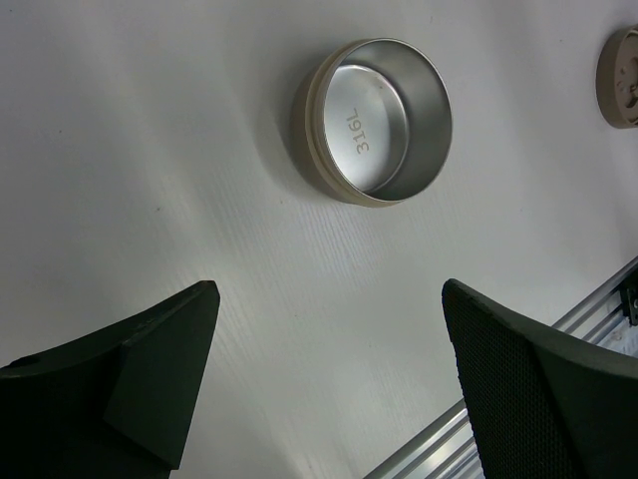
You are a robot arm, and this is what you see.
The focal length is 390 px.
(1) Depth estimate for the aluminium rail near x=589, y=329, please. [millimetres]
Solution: 499 millimetres
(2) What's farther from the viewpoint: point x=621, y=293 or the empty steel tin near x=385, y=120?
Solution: Point x=621, y=293
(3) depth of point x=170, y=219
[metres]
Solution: 0.26 metres
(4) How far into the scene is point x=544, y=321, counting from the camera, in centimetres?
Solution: 46 centimetres
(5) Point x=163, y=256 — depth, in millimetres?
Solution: 260 millimetres
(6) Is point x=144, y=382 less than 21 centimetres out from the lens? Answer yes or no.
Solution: Yes
